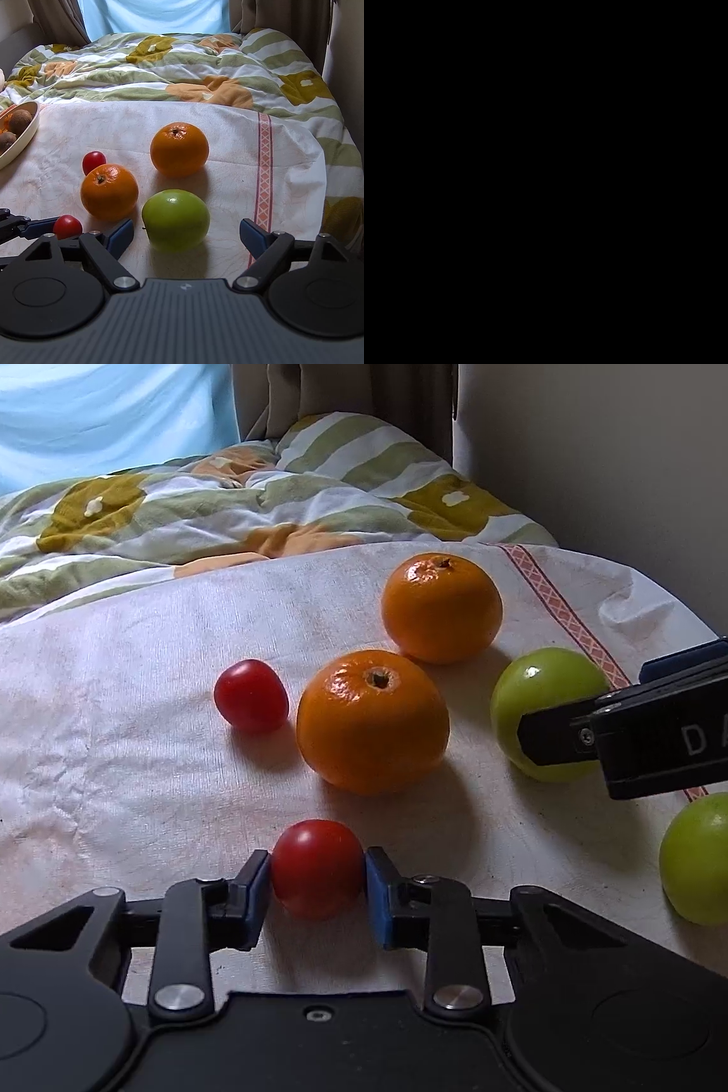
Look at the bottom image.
1. Does the camera see the small red tomato at (x=317, y=864) from a shorter distance than the white cloth at (x=72, y=726)?
Options: No | Yes
Yes
2. What is the distance between the camera and pixel (x=203, y=978)?
Options: 64 mm | 34 mm
64 mm
3. What is the depth separation between pixel (x=263, y=628) and pixel (x=457, y=424), the farther of the two?
Options: 1629 mm | 909 mm
909 mm
